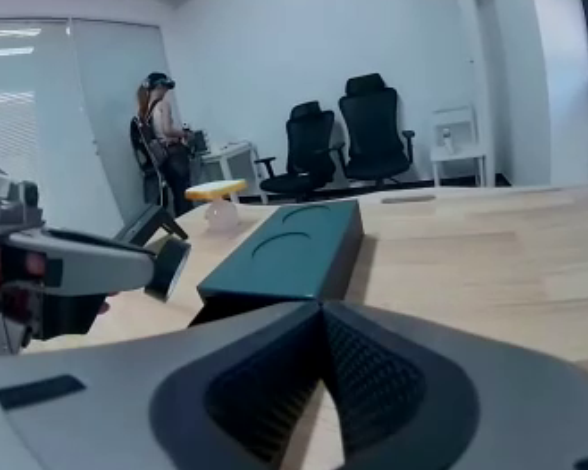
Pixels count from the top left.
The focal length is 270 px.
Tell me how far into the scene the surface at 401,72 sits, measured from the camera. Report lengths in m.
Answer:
Around 1.91m
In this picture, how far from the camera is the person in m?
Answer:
Around 2.18m
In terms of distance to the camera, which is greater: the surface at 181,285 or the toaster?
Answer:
Not found
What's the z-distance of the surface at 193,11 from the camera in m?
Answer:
Around 2.38m
